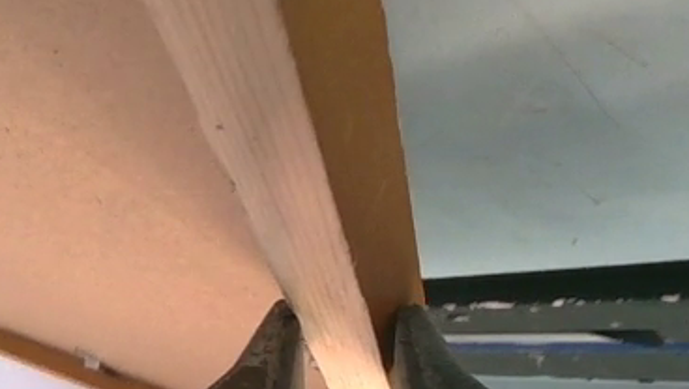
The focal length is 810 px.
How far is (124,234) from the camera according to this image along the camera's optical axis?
7.21 inches

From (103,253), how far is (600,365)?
323 millimetres

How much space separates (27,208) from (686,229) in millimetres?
212

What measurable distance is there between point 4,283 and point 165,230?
116 mm

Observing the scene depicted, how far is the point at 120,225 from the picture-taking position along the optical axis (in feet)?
0.590

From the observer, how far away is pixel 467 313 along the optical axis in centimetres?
41.9

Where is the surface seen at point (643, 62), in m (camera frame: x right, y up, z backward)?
(0.074, 0.033, -0.199)

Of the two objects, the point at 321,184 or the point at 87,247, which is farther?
the point at 87,247

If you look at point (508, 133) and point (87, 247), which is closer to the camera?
point (87, 247)

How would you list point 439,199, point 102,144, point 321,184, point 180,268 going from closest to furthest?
point 321,184, point 102,144, point 180,268, point 439,199

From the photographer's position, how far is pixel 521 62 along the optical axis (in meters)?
0.211

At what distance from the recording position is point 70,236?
0.652ft

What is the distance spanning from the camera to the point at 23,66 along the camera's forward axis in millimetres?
132

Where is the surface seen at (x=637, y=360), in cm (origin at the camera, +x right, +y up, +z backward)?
(15.4, -8.7, -41.6)

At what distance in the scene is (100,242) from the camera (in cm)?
19.5

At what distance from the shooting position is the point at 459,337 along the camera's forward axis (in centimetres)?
46.3

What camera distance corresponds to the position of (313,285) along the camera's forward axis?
0.121 meters

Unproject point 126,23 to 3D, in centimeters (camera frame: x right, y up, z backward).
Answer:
(-2.9, 2.3, -10.9)

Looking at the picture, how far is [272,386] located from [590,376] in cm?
40.7

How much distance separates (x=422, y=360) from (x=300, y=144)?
0.036m

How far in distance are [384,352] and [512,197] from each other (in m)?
0.162

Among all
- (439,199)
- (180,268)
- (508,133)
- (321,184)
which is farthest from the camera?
(439,199)
